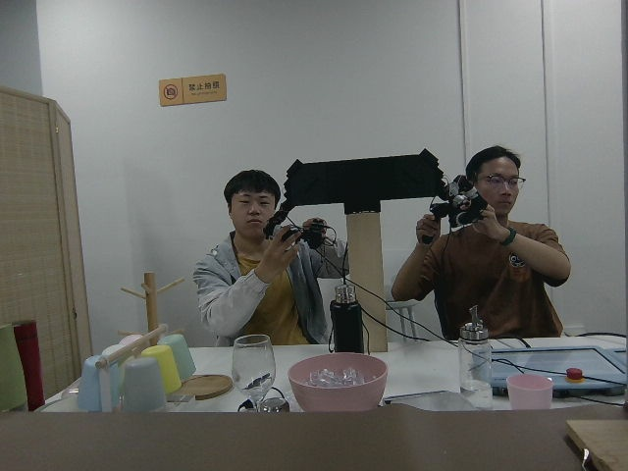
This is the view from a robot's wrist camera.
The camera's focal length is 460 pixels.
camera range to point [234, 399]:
1.0 m
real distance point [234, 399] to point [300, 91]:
2.0 m
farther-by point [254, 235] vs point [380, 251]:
0.3 m
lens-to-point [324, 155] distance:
2.6 m
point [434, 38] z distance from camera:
2.5 m
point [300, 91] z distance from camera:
2.6 m
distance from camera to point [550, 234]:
1.6 m
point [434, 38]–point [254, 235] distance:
1.7 m
